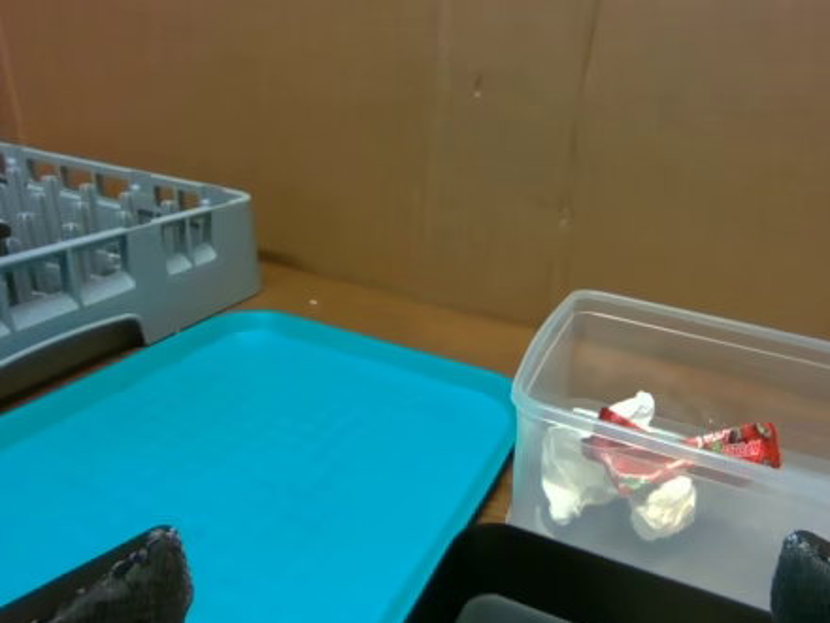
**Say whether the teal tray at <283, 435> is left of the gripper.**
Yes.

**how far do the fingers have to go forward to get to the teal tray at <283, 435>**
292 mm.

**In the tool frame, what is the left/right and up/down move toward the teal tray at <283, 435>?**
139 mm to the left / 171 mm down.

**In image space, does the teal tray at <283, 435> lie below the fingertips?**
No.

